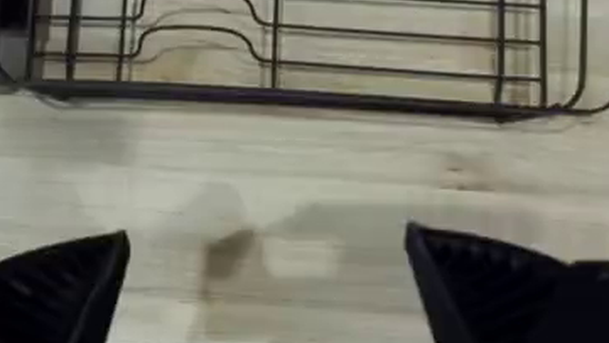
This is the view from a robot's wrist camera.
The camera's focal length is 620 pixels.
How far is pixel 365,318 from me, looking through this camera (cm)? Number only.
43.9

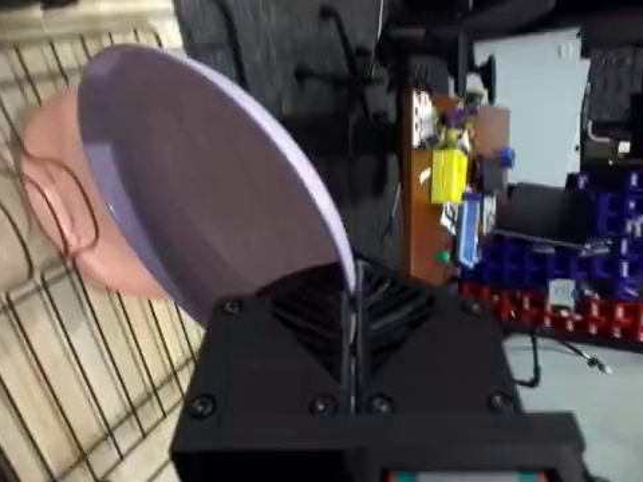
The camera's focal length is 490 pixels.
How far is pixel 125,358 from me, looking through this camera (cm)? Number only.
48.0

